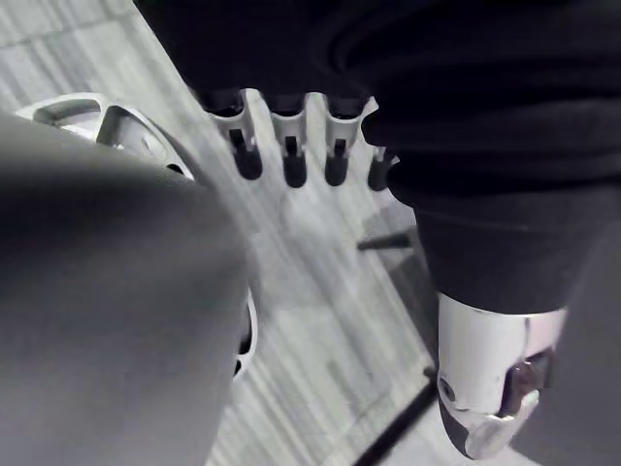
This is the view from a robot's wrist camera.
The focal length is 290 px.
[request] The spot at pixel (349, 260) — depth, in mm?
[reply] 666 mm
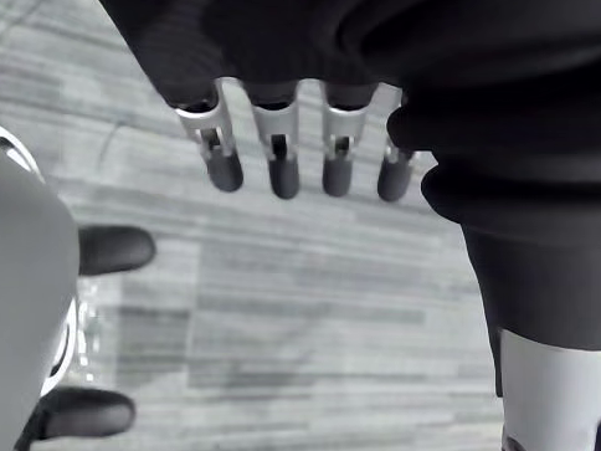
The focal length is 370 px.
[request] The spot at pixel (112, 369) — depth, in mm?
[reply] 564 mm
